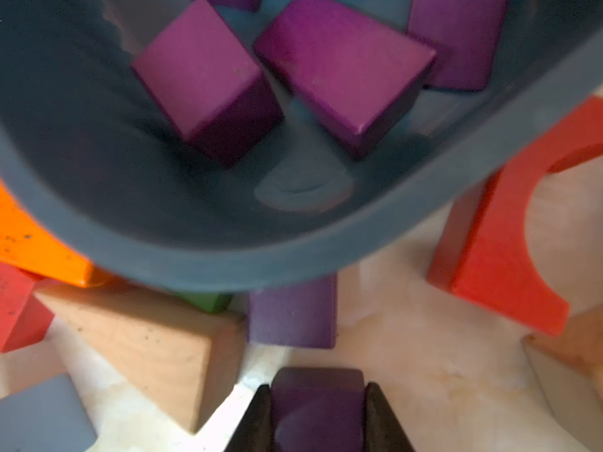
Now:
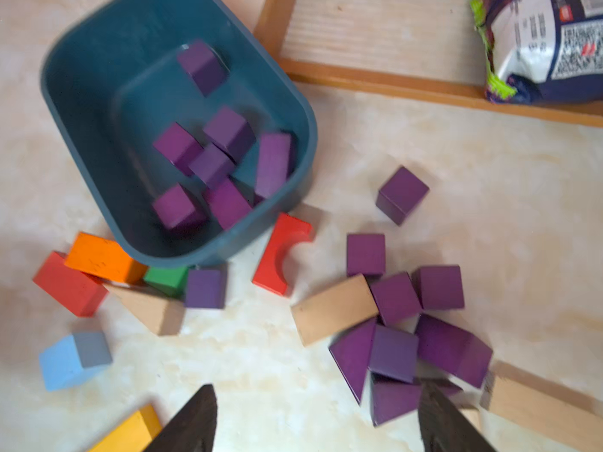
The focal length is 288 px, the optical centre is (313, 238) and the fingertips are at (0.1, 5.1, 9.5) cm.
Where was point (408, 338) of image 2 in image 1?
out of view
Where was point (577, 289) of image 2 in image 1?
out of view
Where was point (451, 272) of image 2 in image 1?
out of view
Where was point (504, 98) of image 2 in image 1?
out of view
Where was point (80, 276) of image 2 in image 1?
out of view
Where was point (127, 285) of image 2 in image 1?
[95, 286]
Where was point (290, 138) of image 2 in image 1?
out of view
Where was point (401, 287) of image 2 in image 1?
out of view
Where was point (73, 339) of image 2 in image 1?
out of view
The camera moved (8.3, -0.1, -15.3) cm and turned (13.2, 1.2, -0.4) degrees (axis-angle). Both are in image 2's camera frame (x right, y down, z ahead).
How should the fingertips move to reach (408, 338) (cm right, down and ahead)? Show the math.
Same point in image 1: out of view, so can't triangulate
Depth ≈ 20.2 cm
Right of the camera ≈ 6.7 cm
Down from the camera ≈ 6.5 cm
Offset = (right, down, depth) − fingertips = (6.7, 6.5, 20.2) − (0.1, 5.1, 9.5) = (6.6, 1.4, 10.7) cm
Between the fingers? no
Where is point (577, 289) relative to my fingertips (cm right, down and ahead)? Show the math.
Same point in image 1: out of view, so can't triangulate
Depth ≈ 22.7 cm
Right of the camera ≈ 20.8 cm
Down from the camera ≈ 3.8 cm
Offset = (right, down, depth) − fingertips = (20.8, 3.8, 22.7) − (0.1, 5.1, 9.5) = (20.7, -1.3, 13.2) cm
Between the fingers? no
